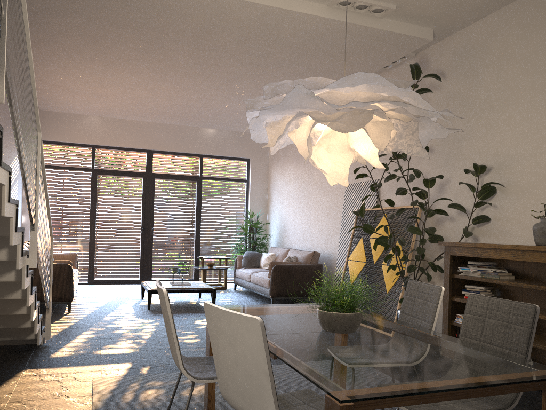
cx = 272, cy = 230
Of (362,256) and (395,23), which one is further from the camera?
(362,256)

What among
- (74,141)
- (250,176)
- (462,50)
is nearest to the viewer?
(462,50)

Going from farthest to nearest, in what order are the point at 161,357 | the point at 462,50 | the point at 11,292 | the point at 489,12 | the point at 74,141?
the point at 74,141 → the point at 462,50 → the point at 489,12 → the point at 161,357 → the point at 11,292

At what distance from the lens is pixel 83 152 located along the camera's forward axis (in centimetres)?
986

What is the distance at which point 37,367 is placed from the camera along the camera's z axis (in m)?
4.02

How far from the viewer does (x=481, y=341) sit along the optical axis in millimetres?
2389

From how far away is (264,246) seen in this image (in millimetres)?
11101

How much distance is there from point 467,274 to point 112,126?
7894mm

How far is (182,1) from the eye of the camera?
4.59 metres

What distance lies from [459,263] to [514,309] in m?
2.73

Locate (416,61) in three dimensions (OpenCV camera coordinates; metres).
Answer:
(1.83, -2.17, 6.05)

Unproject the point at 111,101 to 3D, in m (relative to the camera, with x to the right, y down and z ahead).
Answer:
(-2.86, -2.28, 8.34)

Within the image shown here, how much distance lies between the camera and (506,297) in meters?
4.56

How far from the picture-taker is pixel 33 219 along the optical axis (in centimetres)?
336

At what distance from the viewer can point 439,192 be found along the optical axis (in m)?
5.57

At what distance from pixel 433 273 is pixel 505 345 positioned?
3.45 m

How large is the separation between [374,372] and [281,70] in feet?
17.9

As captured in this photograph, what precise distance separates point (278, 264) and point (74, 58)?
4.21 meters

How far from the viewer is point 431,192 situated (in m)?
5.69

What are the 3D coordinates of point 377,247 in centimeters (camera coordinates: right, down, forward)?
(142, 23, 641)

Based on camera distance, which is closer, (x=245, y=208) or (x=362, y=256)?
(x=362, y=256)

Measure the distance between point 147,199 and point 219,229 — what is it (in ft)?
5.77
